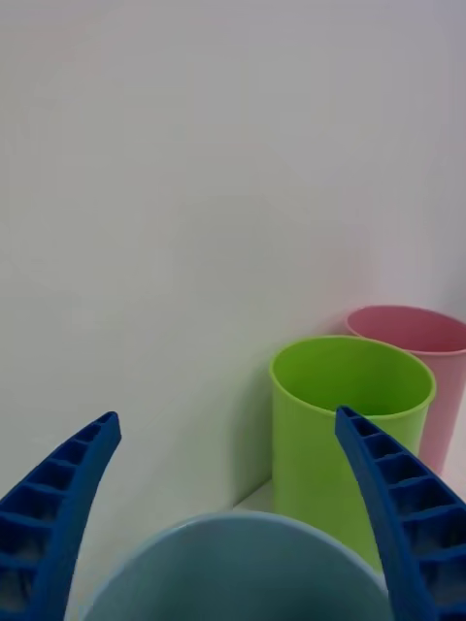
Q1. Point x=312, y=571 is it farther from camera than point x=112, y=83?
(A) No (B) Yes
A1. A

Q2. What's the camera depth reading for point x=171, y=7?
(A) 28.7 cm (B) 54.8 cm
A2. A

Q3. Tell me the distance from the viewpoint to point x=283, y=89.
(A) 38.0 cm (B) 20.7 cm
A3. A

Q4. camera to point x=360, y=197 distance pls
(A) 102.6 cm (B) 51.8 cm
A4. B

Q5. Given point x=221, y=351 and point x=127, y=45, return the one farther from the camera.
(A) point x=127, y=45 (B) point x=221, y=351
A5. B

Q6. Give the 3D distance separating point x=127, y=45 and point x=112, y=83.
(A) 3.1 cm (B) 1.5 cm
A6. A

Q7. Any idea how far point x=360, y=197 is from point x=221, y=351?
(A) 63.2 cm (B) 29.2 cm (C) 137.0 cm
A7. B

